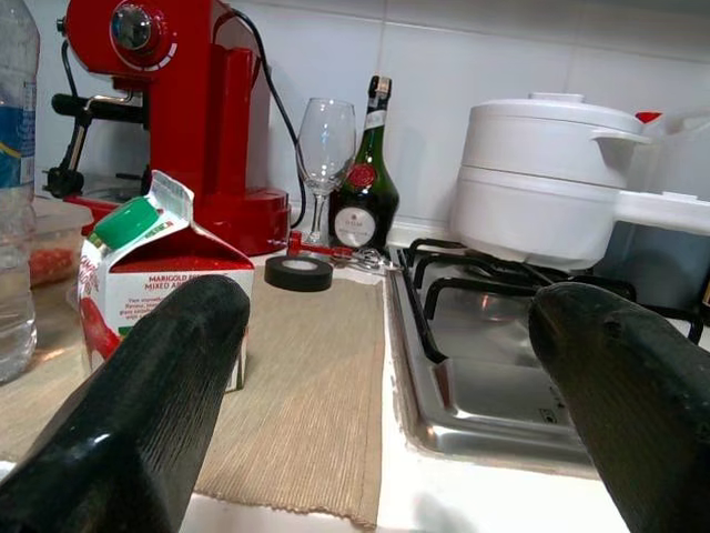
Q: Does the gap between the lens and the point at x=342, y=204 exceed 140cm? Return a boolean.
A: False
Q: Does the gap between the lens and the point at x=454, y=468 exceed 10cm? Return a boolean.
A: True
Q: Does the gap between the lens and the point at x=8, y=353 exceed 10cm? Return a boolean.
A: True
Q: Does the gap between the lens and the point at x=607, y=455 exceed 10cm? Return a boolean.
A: False
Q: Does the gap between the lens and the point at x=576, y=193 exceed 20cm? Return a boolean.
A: True
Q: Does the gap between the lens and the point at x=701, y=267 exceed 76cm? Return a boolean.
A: False
